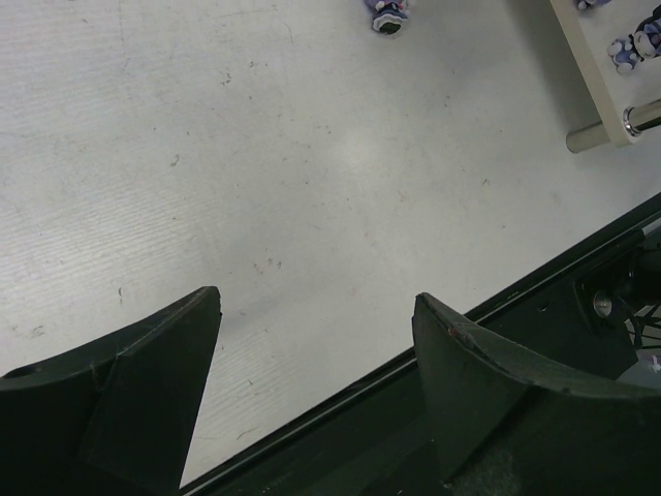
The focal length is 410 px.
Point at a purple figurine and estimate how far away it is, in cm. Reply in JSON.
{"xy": [388, 16], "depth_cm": 35.4}
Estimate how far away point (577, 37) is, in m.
0.388
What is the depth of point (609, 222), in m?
0.473
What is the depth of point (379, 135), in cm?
36.5
